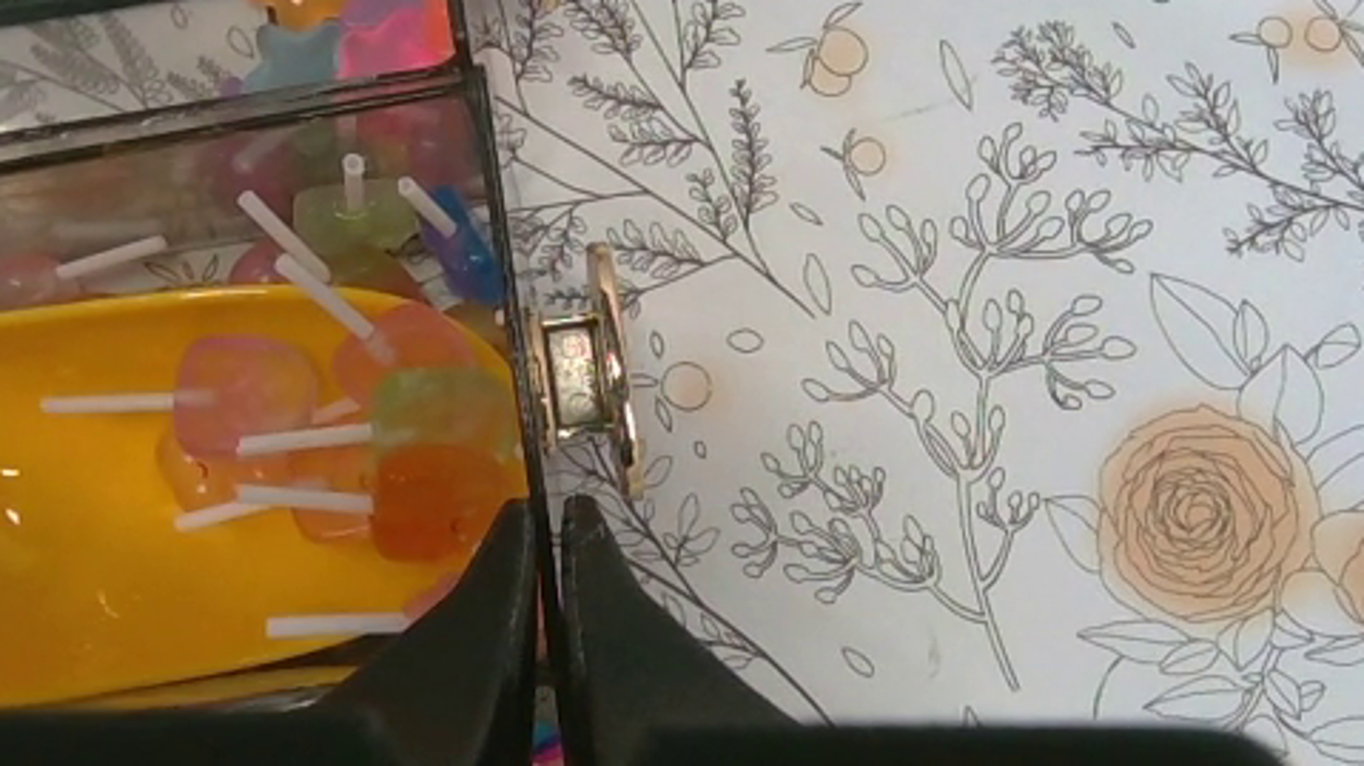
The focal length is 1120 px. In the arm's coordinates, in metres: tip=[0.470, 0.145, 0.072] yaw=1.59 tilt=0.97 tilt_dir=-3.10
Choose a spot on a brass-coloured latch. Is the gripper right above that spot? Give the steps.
Brass-coloured latch: pixel (576, 354)
Spot straight below the gripper: (567, 514)
Error right in the image ~ 0.003 m
Error up in the image ~ 0.023 m
Image right, in the arm's axes = (cos(yaw), sin(yaw)) = (cos(1.59), sin(1.59)) = (-0.019, 1.000)
Image up, in the arm's axes = (-sin(yaw), cos(yaw)) = (-1.000, -0.019)
Move = error right * image right + error up * image up = 0.003 * (-0.019, 1.000) + 0.023 * (-1.000, -0.019) = (-0.023, 0.003) m
Target = tip + move = (0.470, 0.145) + (-0.023, 0.003) = (0.447, 0.148) m
Distance to move = sqrt((-0.023)**2 + 0.003**2) = 0.023 m
Lined up (within 0.02 m)? 0.023 >= 0.02, so no
